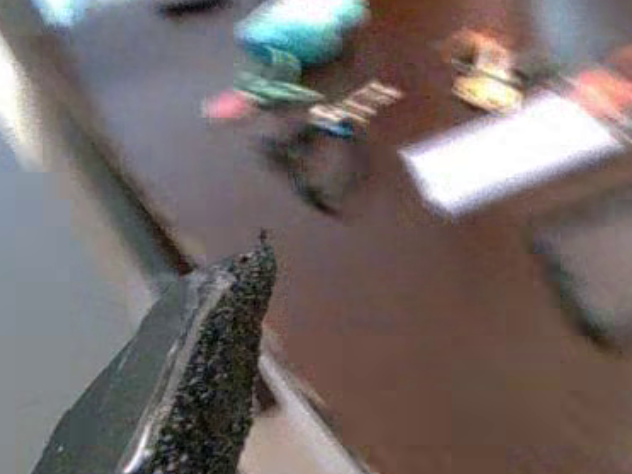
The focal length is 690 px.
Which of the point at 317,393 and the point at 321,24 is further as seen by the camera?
the point at 321,24

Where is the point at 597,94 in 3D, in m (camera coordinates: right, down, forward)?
(0.153, -0.077, 0.356)

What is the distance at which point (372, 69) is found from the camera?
481 millimetres

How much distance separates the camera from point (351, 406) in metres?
0.259

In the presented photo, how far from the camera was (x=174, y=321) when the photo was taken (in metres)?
0.088

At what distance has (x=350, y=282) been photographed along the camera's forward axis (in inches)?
12.36

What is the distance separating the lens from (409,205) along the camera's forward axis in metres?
0.341

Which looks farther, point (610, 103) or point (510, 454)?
point (610, 103)

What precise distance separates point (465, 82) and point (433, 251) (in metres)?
0.156

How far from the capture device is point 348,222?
35.2 centimetres

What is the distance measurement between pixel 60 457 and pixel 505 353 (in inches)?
7.77

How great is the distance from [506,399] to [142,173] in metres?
0.330

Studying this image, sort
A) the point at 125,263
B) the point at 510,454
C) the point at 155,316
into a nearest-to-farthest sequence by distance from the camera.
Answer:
the point at 155,316 < the point at 510,454 < the point at 125,263

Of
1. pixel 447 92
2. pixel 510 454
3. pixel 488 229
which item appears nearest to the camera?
pixel 510 454

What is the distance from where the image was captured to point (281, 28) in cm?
50.9

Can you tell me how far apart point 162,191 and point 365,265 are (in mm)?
189

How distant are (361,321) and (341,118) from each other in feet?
0.621

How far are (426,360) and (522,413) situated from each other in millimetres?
46

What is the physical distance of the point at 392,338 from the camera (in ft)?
0.905

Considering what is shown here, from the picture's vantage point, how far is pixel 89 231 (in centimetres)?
92.0

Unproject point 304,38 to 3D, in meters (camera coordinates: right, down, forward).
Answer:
(-0.008, -0.147, 0.506)

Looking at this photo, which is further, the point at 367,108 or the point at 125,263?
the point at 125,263

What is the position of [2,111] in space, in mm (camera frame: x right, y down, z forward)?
(-356, -145, 826)
